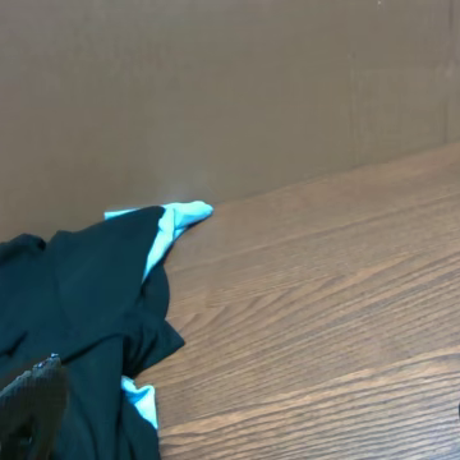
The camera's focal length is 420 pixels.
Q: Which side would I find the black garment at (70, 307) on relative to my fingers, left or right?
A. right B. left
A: B
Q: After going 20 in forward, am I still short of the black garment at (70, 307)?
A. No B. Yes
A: A
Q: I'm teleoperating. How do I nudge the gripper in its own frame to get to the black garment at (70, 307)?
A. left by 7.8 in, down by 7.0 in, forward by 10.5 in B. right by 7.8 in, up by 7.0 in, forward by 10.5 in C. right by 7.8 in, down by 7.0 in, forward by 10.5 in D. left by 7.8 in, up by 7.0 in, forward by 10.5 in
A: A
